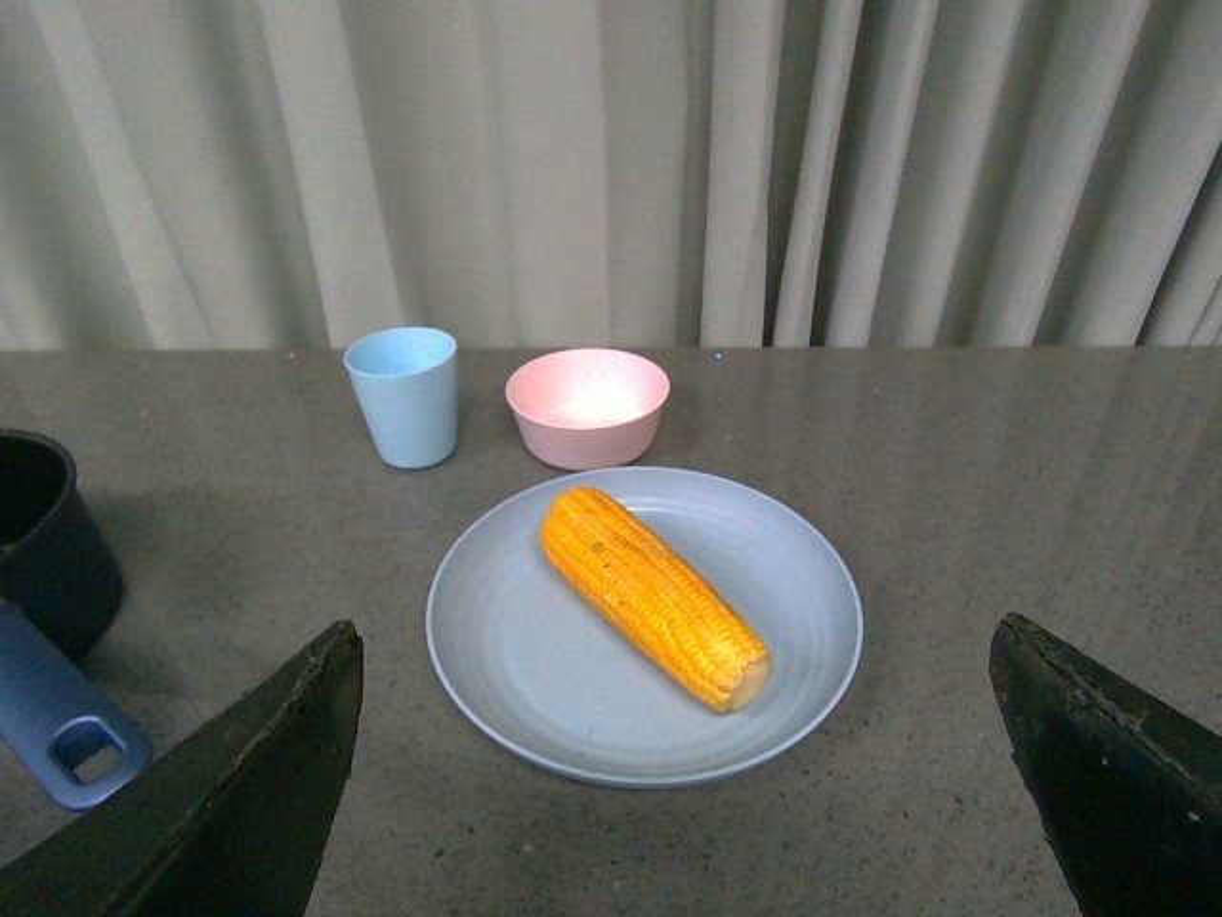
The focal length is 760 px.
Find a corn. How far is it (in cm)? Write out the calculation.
Pixel: (617, 562)
Endpoints: (622, 633), (687, 563)
Span in pixels = √((687 − 622)² + (633 − 563)²) = 96 px
True span ≈ 4.7 cm
Distance from the camera = focal length × true span / span in pixels = 760 × 4.7 / 96 = 37.2 cm
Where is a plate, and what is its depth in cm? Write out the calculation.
Pixel: (527, 660)
Endpoints: (426, 627), (862, 627)
Span in pixels = 862 − 426 = 436 px
True span ≈ 21.6 cm
Distance from the camera = focal length × true span / span in pixels = 760 × 21.6 / 436 = 37.7 cm
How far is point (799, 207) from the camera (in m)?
0.639
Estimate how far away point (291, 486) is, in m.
0.532
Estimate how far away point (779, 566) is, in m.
0.436
